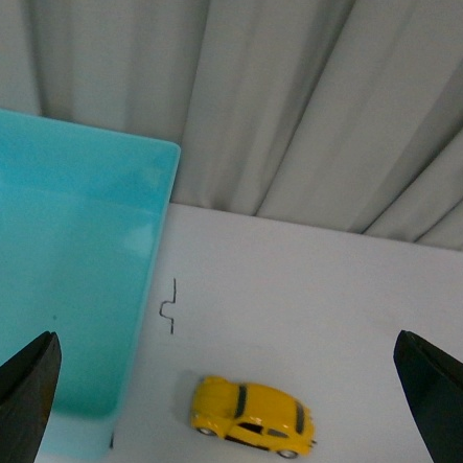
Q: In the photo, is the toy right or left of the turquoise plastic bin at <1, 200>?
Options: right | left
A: right
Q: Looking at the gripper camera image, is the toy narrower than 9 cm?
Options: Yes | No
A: Yes
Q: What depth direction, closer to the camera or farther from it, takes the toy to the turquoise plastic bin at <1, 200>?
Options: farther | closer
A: farther
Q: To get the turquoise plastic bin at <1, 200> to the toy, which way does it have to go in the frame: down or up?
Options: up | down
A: down
